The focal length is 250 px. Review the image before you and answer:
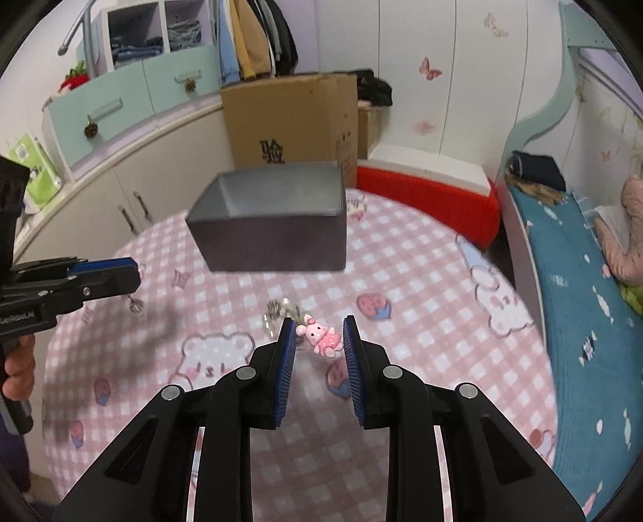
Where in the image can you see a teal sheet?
[582, 301]

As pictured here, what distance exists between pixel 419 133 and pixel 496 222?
0.655 metres

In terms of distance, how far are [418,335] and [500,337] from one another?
0.082 m

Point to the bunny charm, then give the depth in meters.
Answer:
[321,337], 0.125 meters

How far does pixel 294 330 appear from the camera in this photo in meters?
0.118

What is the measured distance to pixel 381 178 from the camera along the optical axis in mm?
1119

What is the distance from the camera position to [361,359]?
87mm

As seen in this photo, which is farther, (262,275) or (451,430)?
(262,275)

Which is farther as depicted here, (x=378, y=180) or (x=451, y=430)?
(x=378, y=180)

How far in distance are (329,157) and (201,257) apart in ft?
2.200

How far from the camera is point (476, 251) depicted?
0.787ft

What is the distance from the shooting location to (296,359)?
0.179m

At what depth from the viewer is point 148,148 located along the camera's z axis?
0.598 metres

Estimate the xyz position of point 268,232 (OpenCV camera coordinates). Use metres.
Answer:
(-0.040, -0.029, 0.202)

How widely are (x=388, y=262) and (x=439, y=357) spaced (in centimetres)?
10.7

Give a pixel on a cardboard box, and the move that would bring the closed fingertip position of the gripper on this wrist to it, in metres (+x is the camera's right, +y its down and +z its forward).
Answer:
(288, 119), offset (-0.095, -0.533, 0.597)

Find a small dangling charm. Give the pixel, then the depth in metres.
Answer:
[136,306], 0.219 metres

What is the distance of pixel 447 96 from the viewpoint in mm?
953

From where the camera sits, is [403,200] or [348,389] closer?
[348,389]

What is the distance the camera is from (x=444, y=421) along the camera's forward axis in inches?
2.42

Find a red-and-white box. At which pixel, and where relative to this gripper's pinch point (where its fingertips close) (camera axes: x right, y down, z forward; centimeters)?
(429, 193), offset (53.8, -39.0, 93.6)

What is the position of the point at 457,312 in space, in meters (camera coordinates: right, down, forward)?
(0.125, 0.040, 0.193)
